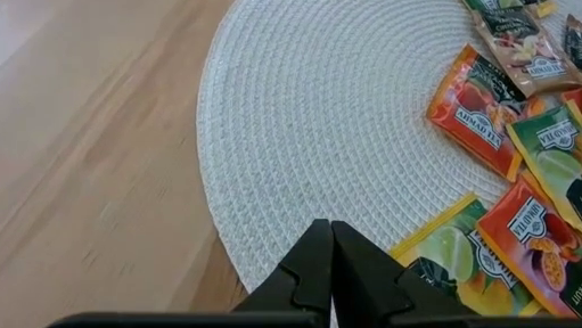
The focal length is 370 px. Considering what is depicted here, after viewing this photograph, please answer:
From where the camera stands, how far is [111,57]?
200 mm

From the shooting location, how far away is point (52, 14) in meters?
0.20

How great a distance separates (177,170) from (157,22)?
0.10 meters

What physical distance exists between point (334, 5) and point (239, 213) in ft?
0.51

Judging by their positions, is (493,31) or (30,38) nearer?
(30,38)

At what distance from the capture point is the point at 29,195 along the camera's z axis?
0.16 m

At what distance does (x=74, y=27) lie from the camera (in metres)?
0.20

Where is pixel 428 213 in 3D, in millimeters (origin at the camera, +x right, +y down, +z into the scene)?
(71, 26, 187)

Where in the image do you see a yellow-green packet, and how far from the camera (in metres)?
[453,257], 0.177 metres

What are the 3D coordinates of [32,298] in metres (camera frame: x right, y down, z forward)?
(-0.101, 0.053, 0.145)

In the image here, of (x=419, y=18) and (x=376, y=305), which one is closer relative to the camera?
(x=376, y=305)

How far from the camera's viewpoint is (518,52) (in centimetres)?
24.6

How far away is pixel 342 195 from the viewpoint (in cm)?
18.4

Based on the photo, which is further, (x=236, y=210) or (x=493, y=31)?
(x=493, y=31)

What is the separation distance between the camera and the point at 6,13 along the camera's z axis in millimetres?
200

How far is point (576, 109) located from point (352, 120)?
0.15 m

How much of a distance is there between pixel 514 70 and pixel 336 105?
0.420 feet

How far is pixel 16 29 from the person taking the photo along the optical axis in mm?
197
